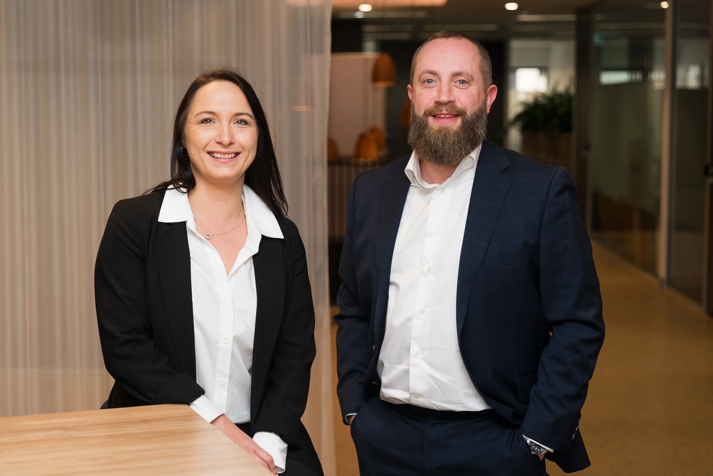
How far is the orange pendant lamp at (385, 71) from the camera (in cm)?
780.5
